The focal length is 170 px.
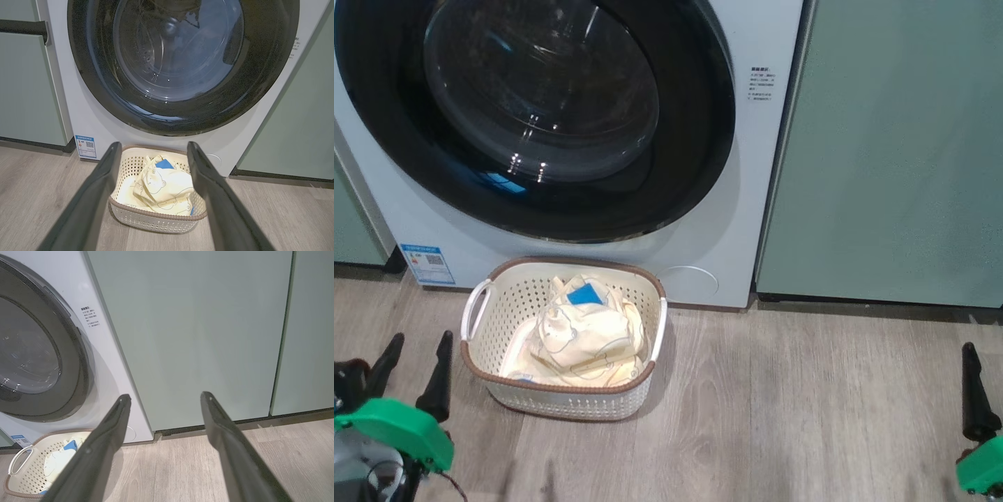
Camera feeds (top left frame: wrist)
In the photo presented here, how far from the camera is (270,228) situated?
1.929 ft

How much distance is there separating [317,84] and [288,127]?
5.67 inches

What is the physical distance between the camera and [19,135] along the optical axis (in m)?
0.59

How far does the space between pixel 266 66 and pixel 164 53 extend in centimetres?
24.0

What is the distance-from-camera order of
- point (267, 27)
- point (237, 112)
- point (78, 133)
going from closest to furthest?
1. point (267, 27)
2. point (237, 112)
3. point (78, 133)

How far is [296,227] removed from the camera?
23.79 inches

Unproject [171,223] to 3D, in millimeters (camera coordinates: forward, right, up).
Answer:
(443, 10, -252)

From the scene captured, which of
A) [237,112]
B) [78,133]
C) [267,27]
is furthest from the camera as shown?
[78,133]

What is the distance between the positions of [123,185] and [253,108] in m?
0.48

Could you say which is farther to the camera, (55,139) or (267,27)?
(55,139)

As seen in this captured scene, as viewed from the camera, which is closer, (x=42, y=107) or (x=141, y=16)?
(x=141, y=16)

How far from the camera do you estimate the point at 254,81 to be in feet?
1.34

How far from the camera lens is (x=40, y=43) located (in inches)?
15.59

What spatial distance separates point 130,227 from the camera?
20.19 inches

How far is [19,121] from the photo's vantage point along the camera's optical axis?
55.2 cm

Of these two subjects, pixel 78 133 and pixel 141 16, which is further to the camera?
pixel 78 133

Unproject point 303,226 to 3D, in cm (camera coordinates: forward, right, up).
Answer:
(61.0, 47.8, -35.4)

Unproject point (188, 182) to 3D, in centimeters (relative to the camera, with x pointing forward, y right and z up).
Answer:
(49.3, 5.9, -16.3)

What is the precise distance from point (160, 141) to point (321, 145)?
0.53 meters

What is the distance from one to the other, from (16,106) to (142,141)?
43.0 cm

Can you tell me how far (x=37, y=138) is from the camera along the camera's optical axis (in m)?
0.60

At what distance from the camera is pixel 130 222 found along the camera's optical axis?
0.48 meters

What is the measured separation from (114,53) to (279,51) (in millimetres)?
373
